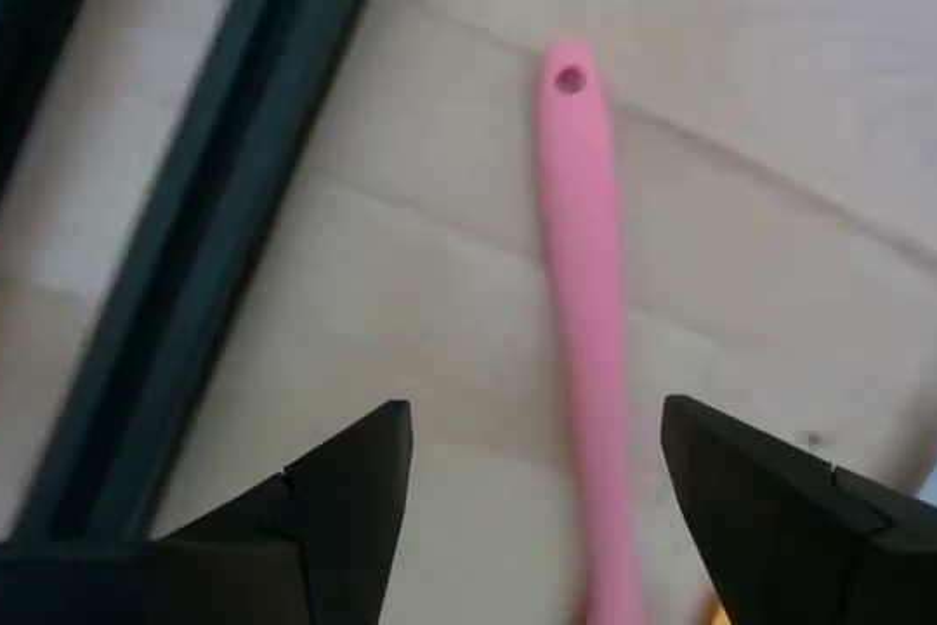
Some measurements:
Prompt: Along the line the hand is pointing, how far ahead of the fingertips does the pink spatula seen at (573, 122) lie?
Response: 0.044 m

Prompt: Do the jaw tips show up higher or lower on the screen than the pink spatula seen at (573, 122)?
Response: lower

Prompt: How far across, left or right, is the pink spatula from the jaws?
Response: 0.012 m to the right

